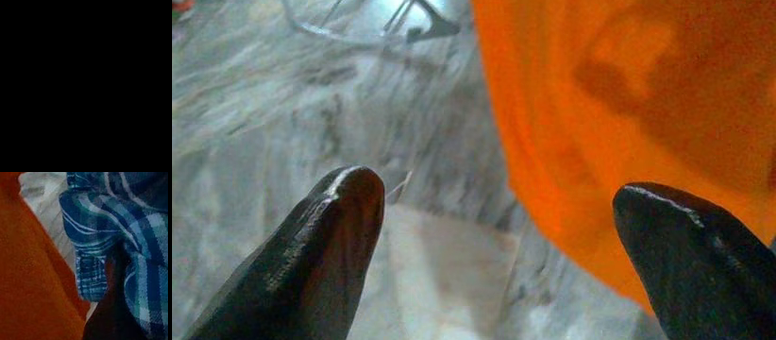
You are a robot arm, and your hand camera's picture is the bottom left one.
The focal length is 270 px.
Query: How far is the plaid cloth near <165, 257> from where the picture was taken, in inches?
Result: 2.2 in.
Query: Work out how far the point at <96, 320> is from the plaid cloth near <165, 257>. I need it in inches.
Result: 0.9 in.
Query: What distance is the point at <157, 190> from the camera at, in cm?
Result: 6.0 cm.
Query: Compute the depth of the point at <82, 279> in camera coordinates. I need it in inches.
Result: 5.5 in.
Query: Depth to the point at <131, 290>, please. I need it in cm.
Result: 6.0 cm.
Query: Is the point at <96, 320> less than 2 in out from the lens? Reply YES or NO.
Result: NO.
